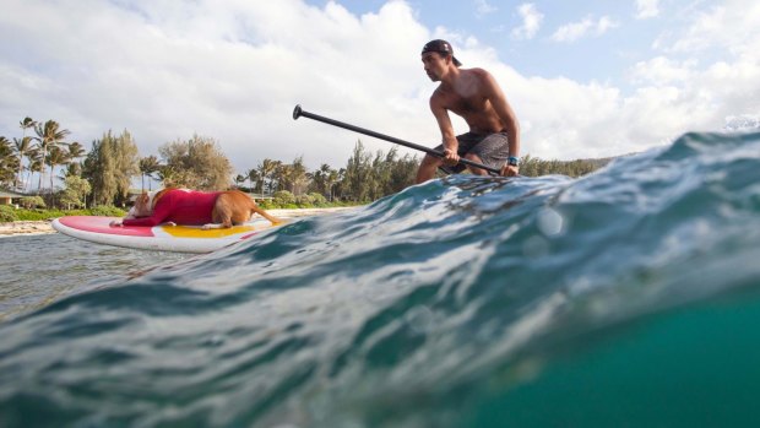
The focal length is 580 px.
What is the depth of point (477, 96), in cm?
291.6
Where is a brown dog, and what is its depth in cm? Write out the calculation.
Location: (193, 209)
Edges: (110, 223), (278, 218)
Size in pixels = sqrt((278 - 110)^2 + (223 - 218)^2) = 168 px
Actual size: about 113.5 cm
Distance from the camera = focal length * actual size / size in pixels = 580 * 113.5 / 168 = 391.8 cm
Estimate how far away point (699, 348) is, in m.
1.05
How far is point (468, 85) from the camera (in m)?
2.90
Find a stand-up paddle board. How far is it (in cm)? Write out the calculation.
Location: (156, 233)
Edges: (53, 226), (283, 223)
Size in pixels = sqrt((283 - 53)^2 + (226 - 223)^2) = 230 px
Actual size: about 143.1 cm
Distance from the camera = focal length * actual size / size in pixels = 580 * 143.1 / 230 = 360.9 cm
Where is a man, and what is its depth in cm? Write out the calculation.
Location: (475, 113)
Edges: (437, 39), (503, 174)
Size in pixels = sqrt((503 - 437)^2 + (174 - 39)^2) = 150 px
Actual size: about 77.4 cm
Distance from the camera = focal length * actual size / size in pixels = 580 * 77.4 / 150 = 299.3 cm
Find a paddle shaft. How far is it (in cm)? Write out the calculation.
Location: (384, 137)
Edges: (293, 110), (499, 172)
Size in pixels = sqrt((499 - 293)^2 + (172 - 110)^2) = 215 px
Actual size: about 104.6 cm
Distance from the camera = focal length * actual size / size in pixels = 580 * 104.6 / 215 = 282.2 cm
